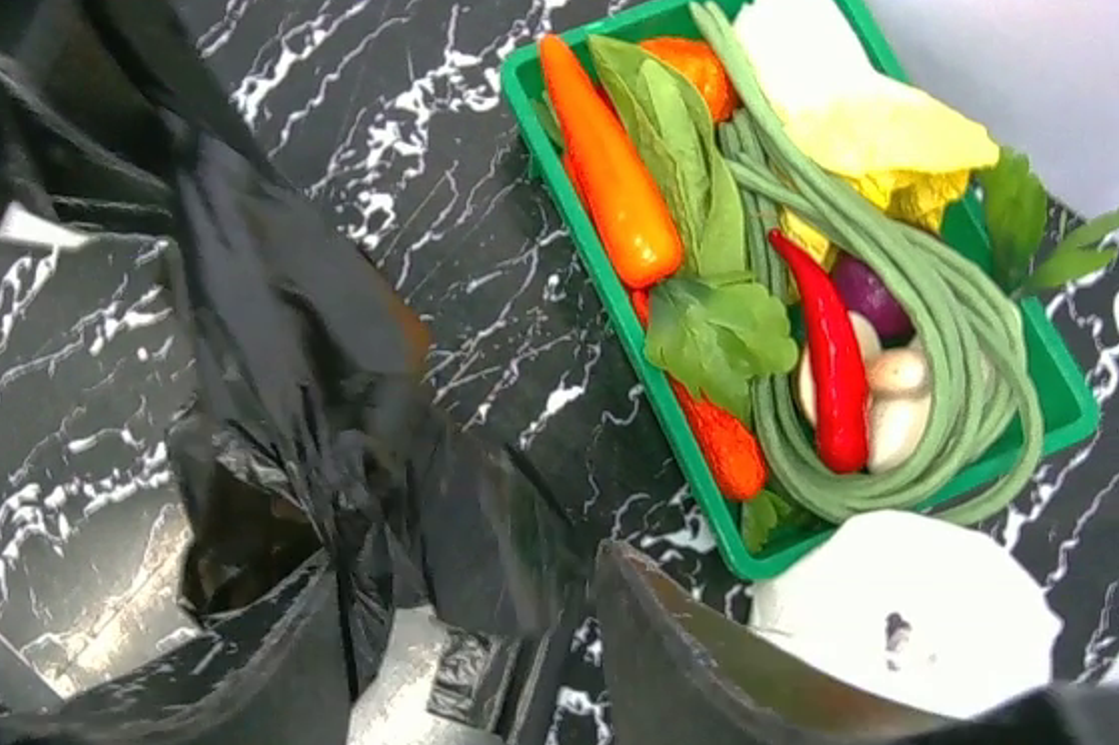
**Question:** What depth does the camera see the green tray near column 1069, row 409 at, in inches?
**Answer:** It's roughly 18.6 in from the lens.

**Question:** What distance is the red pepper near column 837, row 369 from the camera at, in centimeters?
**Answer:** 46.4 cm.

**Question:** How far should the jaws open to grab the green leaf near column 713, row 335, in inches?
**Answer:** Around 3.4 in across.

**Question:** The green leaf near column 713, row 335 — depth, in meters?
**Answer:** 0.474 m from the camera.

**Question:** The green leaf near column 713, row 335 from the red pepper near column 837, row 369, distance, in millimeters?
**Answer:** I get 75 mm.

